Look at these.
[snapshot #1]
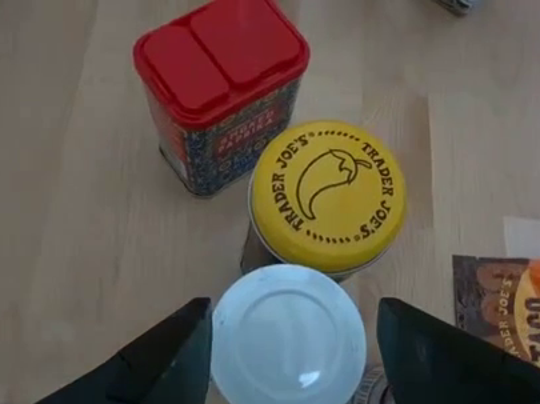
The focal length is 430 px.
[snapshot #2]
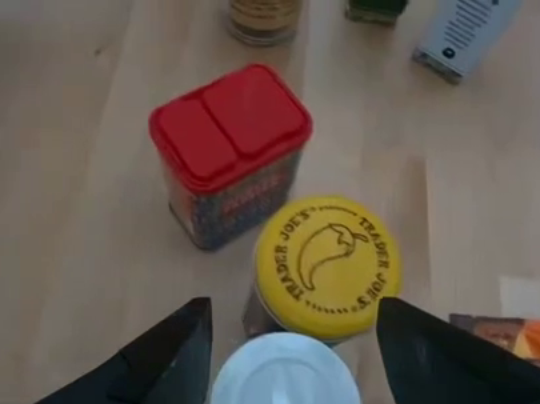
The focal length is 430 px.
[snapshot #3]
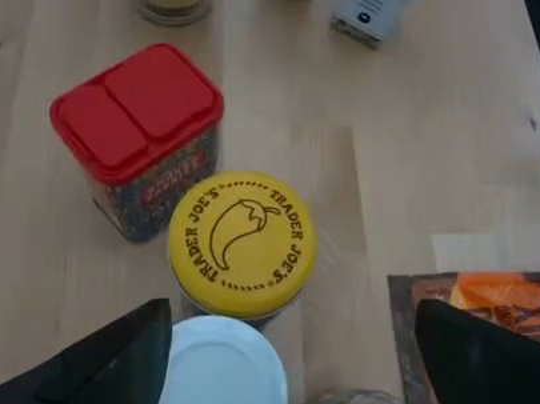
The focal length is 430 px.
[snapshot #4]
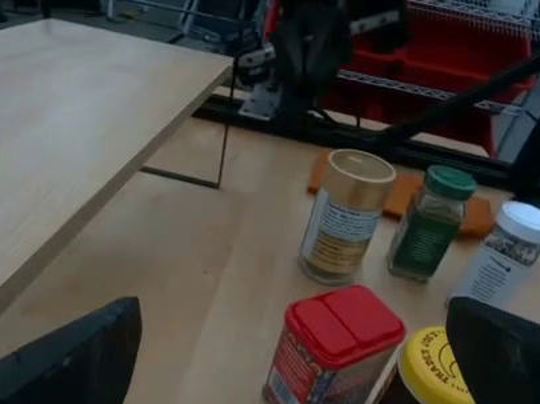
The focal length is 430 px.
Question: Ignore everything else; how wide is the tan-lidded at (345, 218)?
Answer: 6 centimetres

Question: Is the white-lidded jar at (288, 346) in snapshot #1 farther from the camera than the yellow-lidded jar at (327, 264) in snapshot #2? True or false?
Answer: False

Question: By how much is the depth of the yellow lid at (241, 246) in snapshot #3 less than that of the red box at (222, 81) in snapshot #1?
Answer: 3 centimetres

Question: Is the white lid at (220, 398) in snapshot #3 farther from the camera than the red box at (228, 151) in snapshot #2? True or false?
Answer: False

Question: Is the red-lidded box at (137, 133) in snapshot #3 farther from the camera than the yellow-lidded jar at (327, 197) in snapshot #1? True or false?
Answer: True

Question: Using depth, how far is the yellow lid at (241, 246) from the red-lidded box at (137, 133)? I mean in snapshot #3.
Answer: 7 centimetres

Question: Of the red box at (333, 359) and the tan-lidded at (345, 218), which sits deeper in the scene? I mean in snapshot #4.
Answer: The tan-lidded

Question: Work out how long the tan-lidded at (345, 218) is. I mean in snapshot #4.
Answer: 12 centimetres

